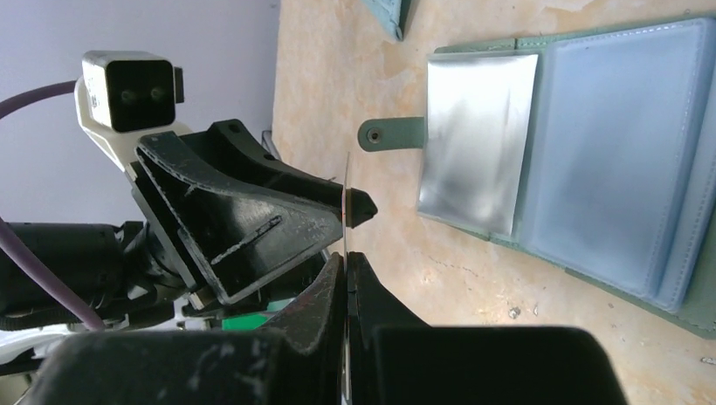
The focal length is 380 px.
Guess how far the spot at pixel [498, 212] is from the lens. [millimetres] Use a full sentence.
The camera is separated from the spot at pixel [498, 212] by 199mm.
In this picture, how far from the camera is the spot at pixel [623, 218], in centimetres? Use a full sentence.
The z-distance from the camera to the spot at pixel [623, 218] is 14.0cm.
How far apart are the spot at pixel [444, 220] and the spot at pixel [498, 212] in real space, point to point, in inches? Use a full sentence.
The spot at pixel [444, 220] and the spot at pixel [498, 212] sit about 1.9in from each other.
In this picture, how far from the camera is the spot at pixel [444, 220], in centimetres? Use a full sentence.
Along the camera's viewing axis, the spot at pixel [444, 220] is 24.2cm out.
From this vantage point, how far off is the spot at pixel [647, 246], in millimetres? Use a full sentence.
Along the camera's viewing axis, the spot at pixel [647, 246] is 133mm out.
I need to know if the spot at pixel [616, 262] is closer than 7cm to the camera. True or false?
false
